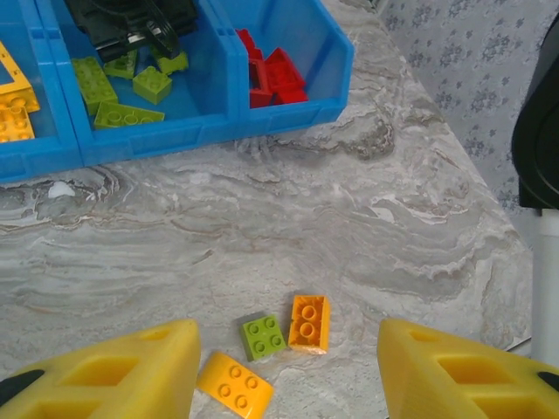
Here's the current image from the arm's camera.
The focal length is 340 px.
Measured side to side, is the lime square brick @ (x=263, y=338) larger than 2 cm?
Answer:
Yes
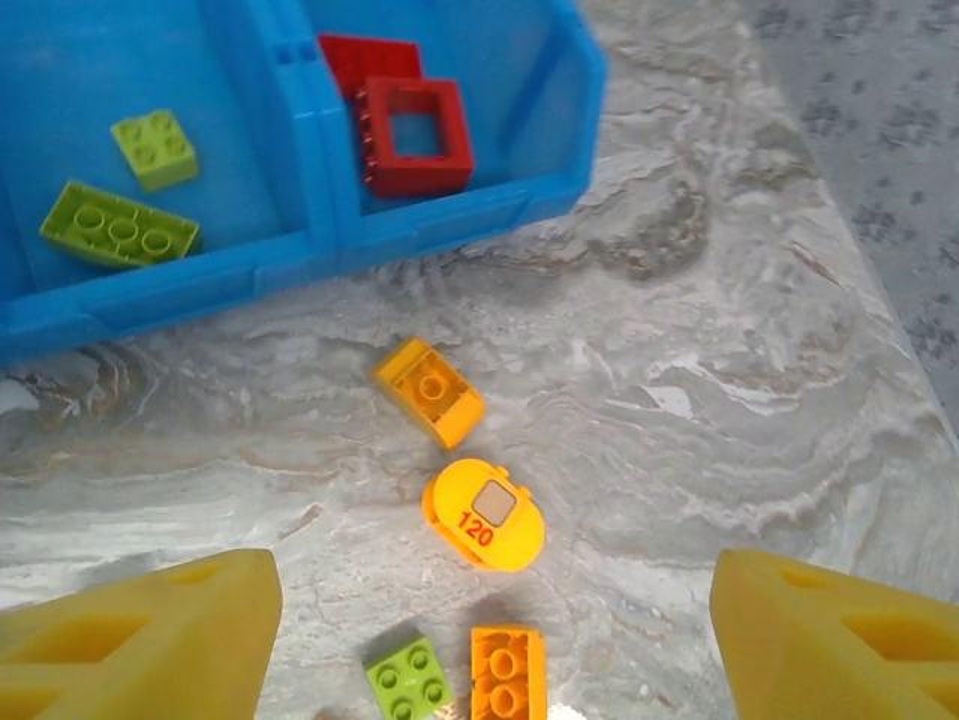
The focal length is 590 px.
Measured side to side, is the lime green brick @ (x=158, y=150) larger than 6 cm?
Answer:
No
